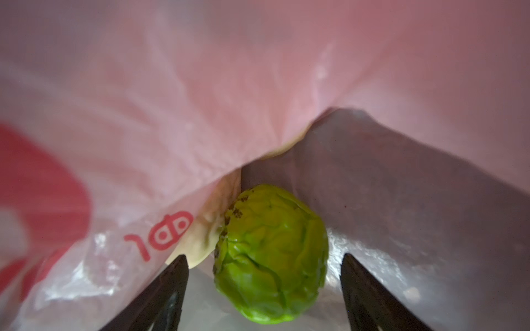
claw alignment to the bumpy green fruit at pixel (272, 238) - right by 0.3 inches, then up by 0.3 inches
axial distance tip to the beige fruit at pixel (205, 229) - 1.0 inches
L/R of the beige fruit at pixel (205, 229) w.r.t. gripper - left
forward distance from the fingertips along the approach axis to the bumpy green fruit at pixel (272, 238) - 0.4 inches
